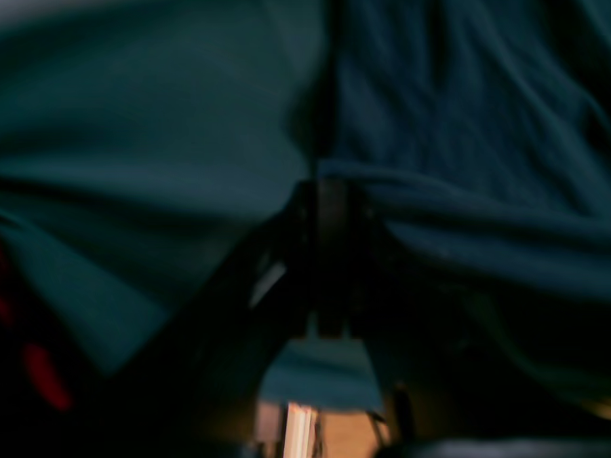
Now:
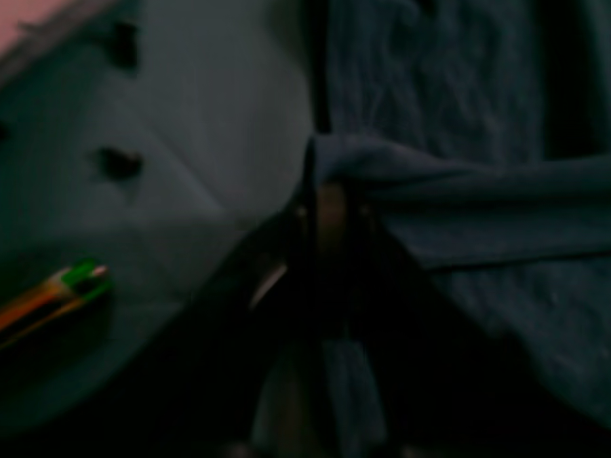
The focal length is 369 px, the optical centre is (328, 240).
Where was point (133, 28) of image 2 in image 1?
out of view
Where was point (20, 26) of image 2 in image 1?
out of view
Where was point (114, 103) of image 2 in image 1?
out of view
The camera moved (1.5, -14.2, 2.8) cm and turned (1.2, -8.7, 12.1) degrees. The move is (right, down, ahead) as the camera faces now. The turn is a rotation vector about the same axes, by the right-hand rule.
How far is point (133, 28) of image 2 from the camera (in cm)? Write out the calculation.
In image 1: out of view, so can't triangulate
Estimated depth ≈ 14.0 cm
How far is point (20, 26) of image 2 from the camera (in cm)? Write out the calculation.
In image 1: out of view, so can't triangulate
Estimated depth ≈ 12.1 cm
